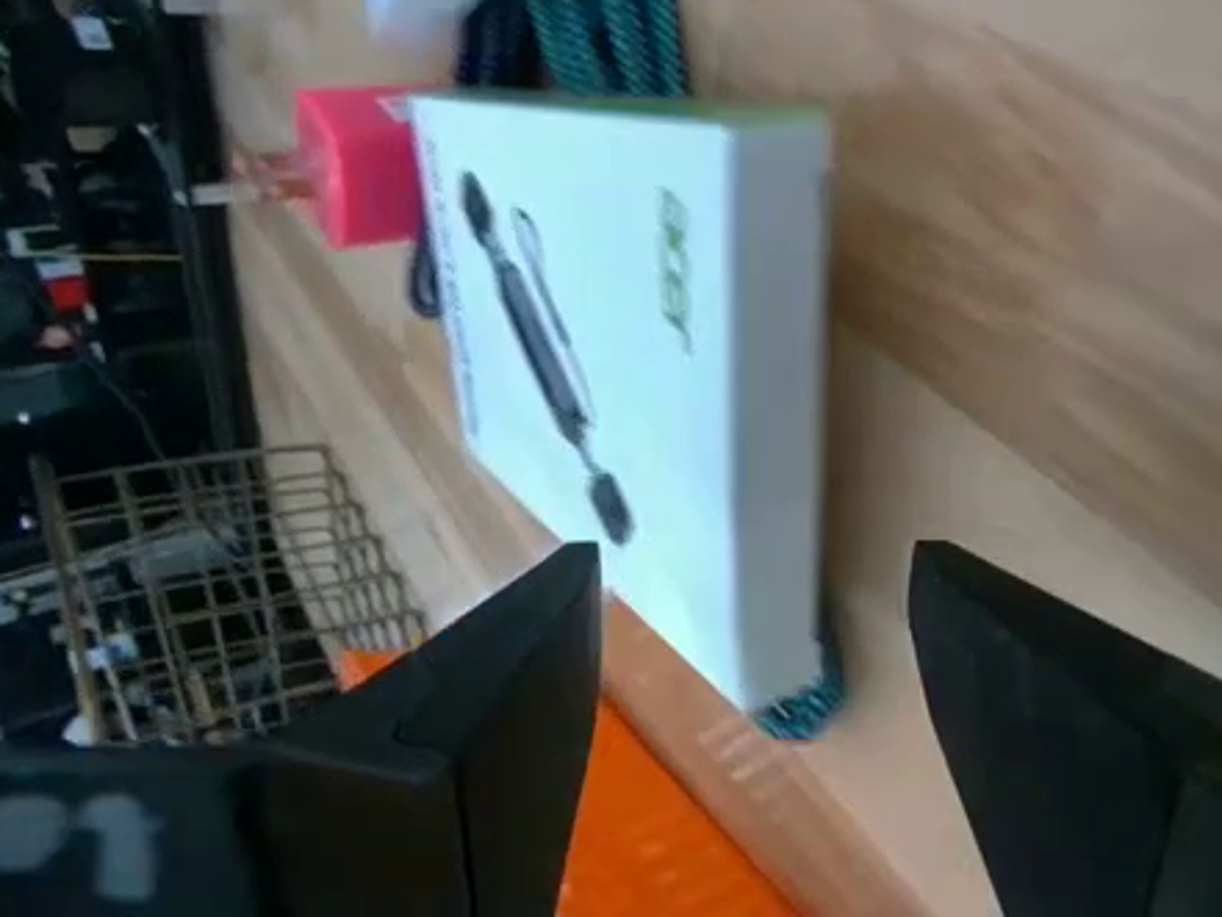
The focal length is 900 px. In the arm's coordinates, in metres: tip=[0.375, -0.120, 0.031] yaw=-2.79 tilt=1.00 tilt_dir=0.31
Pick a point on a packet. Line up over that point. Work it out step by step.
Packet: at (619, 336)
Where the gripper would land: (960, 520)
Offset right in the image ~ -0.037 m
Offset up in the image ~ 0.023 m
Image right, in the arm's axes = (cos(yaw), sin(yaw)) = (cos(-2.79), sin(-2.79)) = (-0.939, -0.344)
Image up, in the arm's axes = (-sin(yaw), cos(yaw)) = (0.344, -0.939)
Move = offset right * image right + offset up * image up = -0.037 * (-0.939, -0.344) + 0.023 * (0.344, -0.939) = (0.043, -0.009) m
Goal = tip + move = (0.375, -0.120) + (0.043, -0.009) = (0.418, -0.129) m
Distance to move = sqrt(0.043**2 + (-0.009)**2) = 0.044 m
Lined up to begin with (within 0.02 m)? 0.044 >= 0.02, so no
